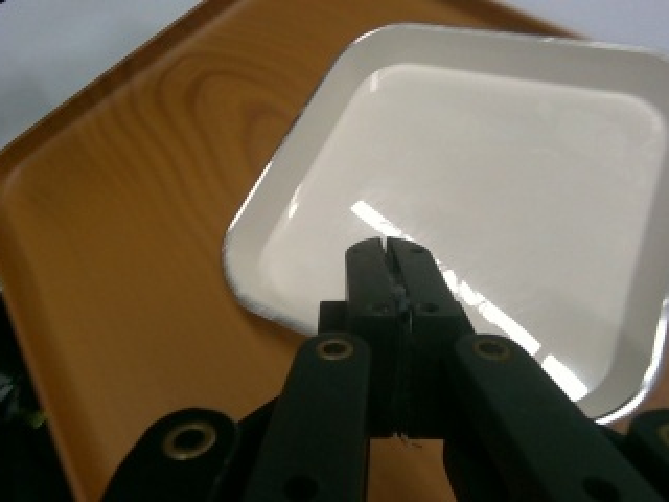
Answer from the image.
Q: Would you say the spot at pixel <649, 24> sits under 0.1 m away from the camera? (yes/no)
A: No
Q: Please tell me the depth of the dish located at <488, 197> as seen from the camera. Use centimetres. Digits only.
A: 17.9
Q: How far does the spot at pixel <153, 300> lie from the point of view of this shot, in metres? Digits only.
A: 0.203
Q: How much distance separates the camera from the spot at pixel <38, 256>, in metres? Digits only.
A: 0.236
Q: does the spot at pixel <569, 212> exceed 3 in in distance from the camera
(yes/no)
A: Yes
